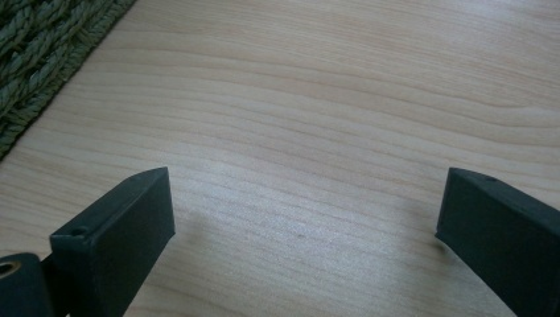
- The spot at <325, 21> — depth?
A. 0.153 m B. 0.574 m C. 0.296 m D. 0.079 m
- A. 0.153 m
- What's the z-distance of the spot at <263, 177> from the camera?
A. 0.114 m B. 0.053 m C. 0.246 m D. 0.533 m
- A. 0.114 m
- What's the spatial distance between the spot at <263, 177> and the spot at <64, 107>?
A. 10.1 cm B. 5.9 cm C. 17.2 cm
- A. 10.1 cm
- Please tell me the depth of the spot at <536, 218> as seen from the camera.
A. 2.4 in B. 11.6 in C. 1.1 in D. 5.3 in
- A. 2.4 in
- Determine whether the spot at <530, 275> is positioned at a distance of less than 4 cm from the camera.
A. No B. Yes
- A. No
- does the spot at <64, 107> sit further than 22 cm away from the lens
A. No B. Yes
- A. No
